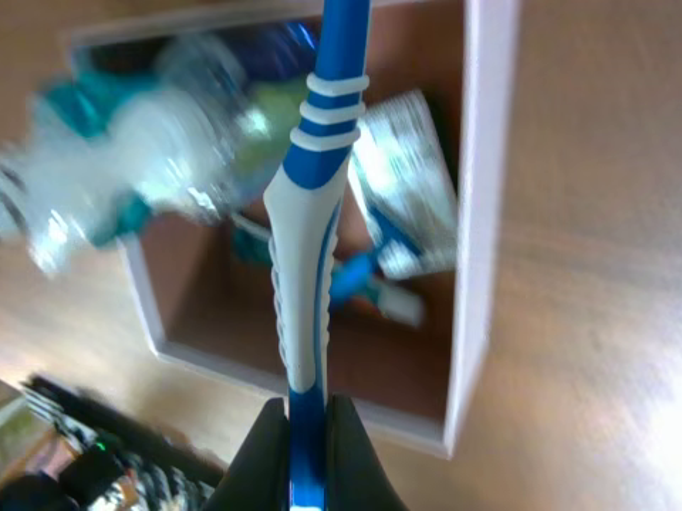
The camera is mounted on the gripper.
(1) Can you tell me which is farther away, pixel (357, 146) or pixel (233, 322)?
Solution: pixel (233, 322)
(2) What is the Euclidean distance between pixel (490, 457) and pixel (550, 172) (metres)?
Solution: 0.202 m
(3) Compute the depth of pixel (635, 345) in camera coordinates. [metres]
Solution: 0.253 m
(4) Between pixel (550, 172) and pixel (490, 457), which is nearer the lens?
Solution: pixel (550, 172)
